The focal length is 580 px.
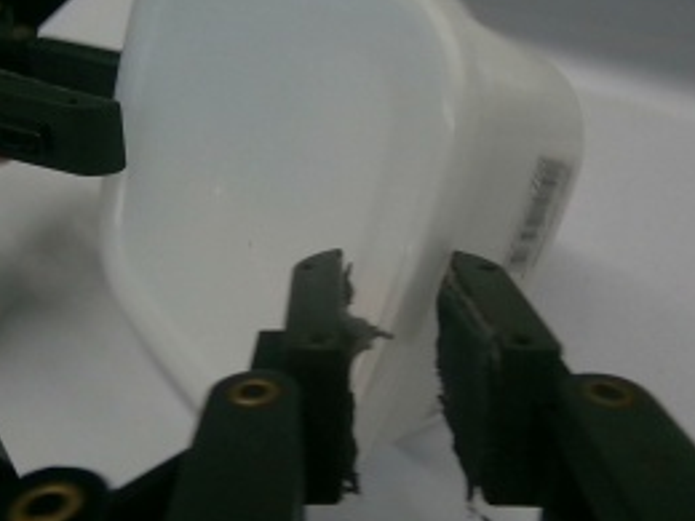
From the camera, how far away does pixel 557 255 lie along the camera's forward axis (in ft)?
0.597

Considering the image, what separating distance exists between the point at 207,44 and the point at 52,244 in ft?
0.595

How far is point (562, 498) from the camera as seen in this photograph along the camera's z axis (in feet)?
0.229

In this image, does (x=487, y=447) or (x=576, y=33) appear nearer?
(x=487, y=447)

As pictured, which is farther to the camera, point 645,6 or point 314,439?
point 645,6

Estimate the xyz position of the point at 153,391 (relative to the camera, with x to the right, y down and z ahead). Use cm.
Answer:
(-7.3, 4.9, 21.8)

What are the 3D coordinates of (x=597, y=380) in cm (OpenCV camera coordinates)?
(3.1, 1.5, 7.2)

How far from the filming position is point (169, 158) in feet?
0.548

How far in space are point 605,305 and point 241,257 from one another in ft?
0.344

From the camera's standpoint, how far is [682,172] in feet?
0.587

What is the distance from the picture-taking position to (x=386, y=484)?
0.552ft

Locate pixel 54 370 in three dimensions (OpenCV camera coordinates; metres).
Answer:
(-0.123, 0.046, 0.243)

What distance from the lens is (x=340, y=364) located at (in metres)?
0.073

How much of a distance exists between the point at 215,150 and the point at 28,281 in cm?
18.0

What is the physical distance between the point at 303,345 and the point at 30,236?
0.273m

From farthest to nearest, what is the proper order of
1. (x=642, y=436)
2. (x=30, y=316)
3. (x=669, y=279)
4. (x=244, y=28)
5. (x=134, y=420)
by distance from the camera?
(x=30, y=316), (x=134, y=420), (x=669, y=279), (x=244, y=28), (x=642, y=436)

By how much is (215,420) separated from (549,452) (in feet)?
0.136

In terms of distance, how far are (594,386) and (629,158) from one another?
14.1 cm

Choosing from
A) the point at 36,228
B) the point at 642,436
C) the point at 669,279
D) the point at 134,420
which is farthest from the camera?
the point at 36,228

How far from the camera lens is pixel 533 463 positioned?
0.076 meters

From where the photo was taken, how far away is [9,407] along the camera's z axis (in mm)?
243

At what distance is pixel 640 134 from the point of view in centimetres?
19.1

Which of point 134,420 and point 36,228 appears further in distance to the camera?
point 36,228
